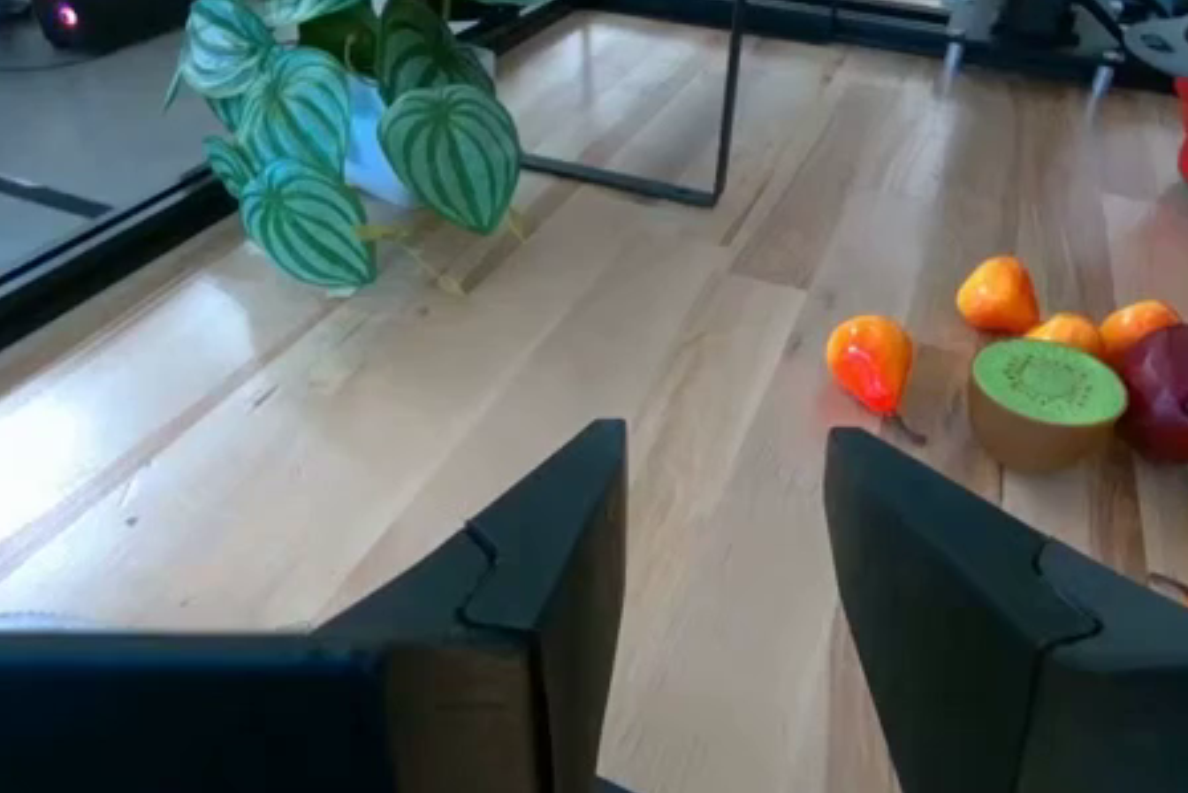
**the halved kiwi seen at (1046, 391) how wide
A rough figure will do.**
Maybe 5 cm.

**The halved kiwi seen at (1046, 391) is how far from the camera? A rough figure will do.**
Estimated at 29 cm.

**Tell me how far into the scene the dark red fruit seen at (1186, 372) sits, measured from the camera. A rough figure will do.**
About 29 cm from the camera.

